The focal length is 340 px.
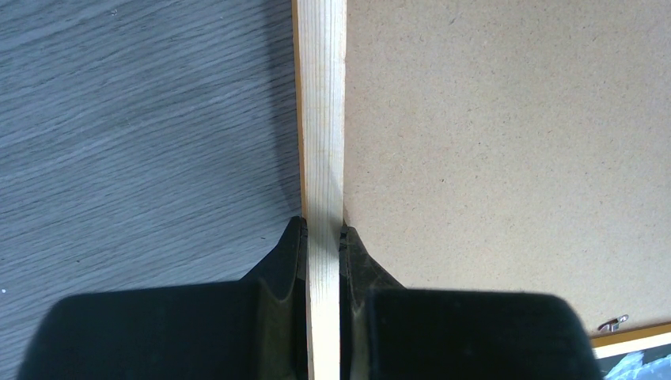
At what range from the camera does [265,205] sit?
15.0 centimetres

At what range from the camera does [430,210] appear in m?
0.165

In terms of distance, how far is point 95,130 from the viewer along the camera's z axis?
0.120 meters

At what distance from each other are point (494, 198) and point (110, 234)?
0.575ft

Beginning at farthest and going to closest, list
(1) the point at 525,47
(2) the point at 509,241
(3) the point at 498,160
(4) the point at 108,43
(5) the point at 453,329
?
(2) the point at 509,241, (3) the point at 498,160, (1) the point at 525,47, (4) the point at 108,43, (5) the point at 453,329

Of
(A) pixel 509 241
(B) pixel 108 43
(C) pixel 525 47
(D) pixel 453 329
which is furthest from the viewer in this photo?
(A) pixel 509 241

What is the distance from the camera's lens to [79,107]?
0.116m

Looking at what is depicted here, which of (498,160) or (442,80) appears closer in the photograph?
(442,80)

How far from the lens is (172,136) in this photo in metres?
0.127

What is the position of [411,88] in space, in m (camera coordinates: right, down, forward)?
(0.030, -0.040, 0.133)

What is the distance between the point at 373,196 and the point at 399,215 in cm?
1.8

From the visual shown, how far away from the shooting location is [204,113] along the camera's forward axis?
0.411 feet

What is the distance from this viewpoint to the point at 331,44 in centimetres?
11.3

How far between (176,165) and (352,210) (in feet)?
0.250

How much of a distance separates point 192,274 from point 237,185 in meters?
0.053

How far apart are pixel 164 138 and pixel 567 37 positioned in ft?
0.533

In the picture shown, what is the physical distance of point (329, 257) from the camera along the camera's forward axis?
14.0 cm

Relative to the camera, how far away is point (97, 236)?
14.1 cm

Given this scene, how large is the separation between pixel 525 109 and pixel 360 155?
75 millimetres

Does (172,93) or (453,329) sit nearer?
(453,329)

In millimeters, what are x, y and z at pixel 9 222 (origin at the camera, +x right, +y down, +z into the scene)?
(-126, 12, 131)

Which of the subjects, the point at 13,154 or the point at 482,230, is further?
the point at 482,230

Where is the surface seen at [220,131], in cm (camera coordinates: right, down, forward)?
(-4.4, -2.2, 13.0)
